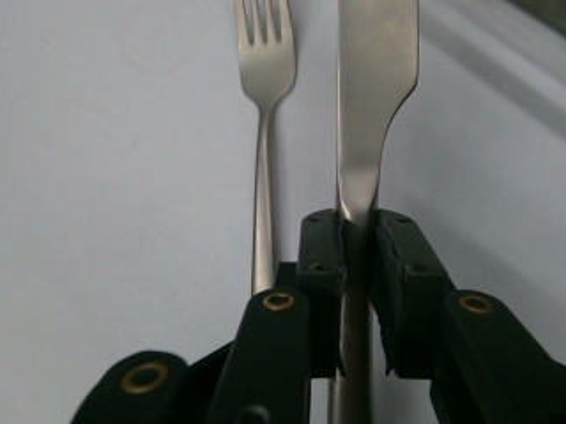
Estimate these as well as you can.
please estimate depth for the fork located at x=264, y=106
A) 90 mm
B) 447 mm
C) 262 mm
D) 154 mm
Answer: D
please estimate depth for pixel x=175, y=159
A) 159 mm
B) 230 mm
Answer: A
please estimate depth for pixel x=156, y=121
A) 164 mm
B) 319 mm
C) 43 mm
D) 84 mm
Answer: A
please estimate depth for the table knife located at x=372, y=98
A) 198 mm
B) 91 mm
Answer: B
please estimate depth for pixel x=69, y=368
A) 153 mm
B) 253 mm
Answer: A
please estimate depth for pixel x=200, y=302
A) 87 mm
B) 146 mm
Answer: B
